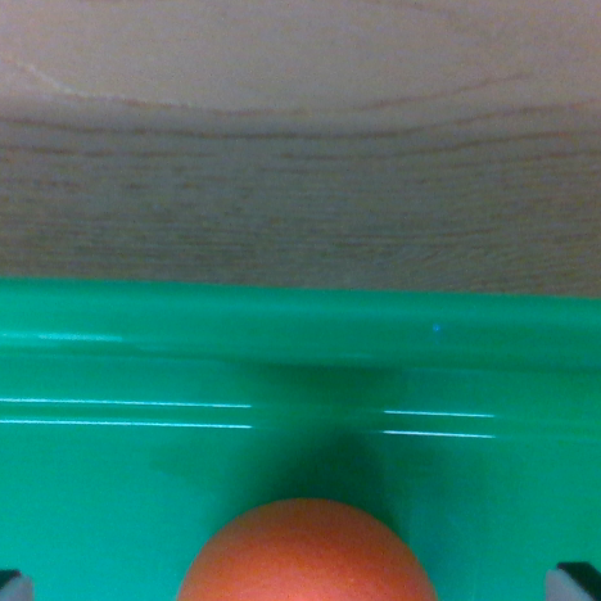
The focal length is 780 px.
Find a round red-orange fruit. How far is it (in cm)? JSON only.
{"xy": [302, 548], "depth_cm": 19.5}
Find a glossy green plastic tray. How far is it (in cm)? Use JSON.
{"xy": [76, 428], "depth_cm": 25.5}
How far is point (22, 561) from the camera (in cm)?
25.1
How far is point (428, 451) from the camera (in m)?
0.255
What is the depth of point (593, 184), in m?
0.263
